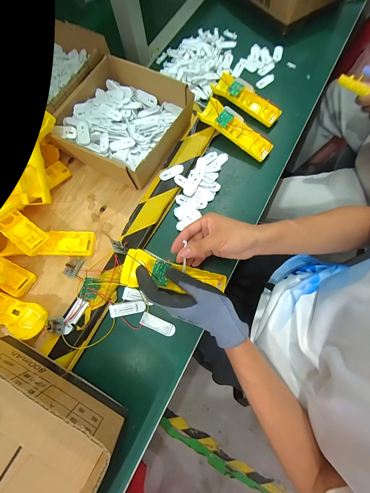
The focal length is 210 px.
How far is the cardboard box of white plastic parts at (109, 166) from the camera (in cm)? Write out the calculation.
Endpoints: (74, 90), (175, 146)
Real span ≈ 23.0 cm
Span in the image = √((175 - 74)² + (146 - 90)²) = 115 px
Depth = focal length × real span / span in the image = 210 × 23.0 / 115 = 42.0 cm
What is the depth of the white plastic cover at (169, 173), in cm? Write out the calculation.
Endpoints: (159, 178), (183, 167)
Real span ≈ 5.2 cm
Span in the image = √((183 - 159)² + (178 - 167)²) = 26 px
Depth = focal length × real span / span in the image = 210 × 5.2 / 26 = 42.0 cm
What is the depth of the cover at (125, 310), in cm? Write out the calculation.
Endpoints: (109, 312), (145, 305)
Real span ≈ 6.2 cm
Span in the image = √((145 - 109)² + (312 - 305)²) = 37 px
Depth = focal length × real span / span in the image = 210 × 6.2 / 37 = 35.2 cm
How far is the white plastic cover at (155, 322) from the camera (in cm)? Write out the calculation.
Endpoints: (141, 317), (174, 332)
Real span ≈ 6.0 cm
Span in the image = √((174 - 141)² + (332 - 317)²) = 36 px
Depth = focal length × real span / span in the image = 210 × 6.0 / 36 = 35.0 cm
